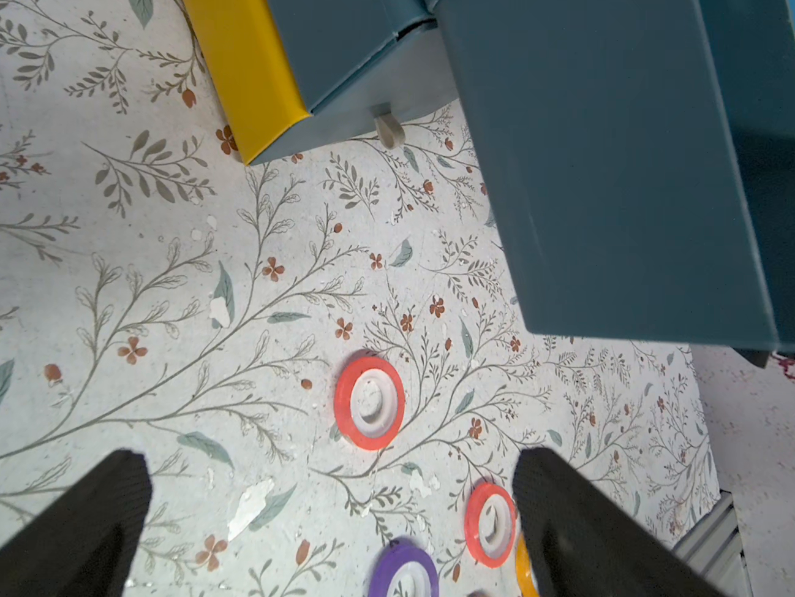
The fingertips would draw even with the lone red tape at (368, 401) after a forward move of 13.7 centimeters.
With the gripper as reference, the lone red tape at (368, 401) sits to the right.
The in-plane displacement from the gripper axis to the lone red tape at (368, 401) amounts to 1.7 centimeters right and 12.8 centimeters down.
